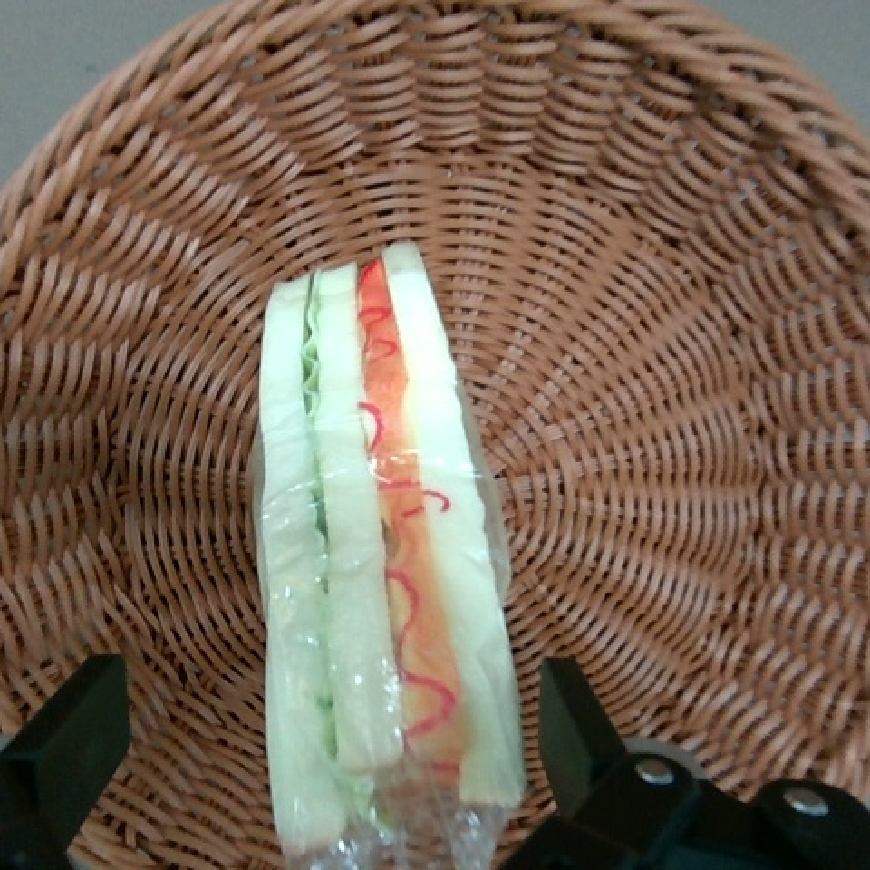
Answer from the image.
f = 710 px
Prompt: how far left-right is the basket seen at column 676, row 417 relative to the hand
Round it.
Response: 11 cm right

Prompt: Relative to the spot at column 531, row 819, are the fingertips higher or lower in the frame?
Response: higher

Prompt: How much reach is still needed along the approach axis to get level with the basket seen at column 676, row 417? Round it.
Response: approx. 8 cm

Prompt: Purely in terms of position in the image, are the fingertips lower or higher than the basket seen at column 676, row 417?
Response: lower

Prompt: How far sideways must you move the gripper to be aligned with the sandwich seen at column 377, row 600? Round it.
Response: 1 cm right

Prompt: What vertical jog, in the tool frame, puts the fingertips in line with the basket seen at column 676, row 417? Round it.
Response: 5 cm up

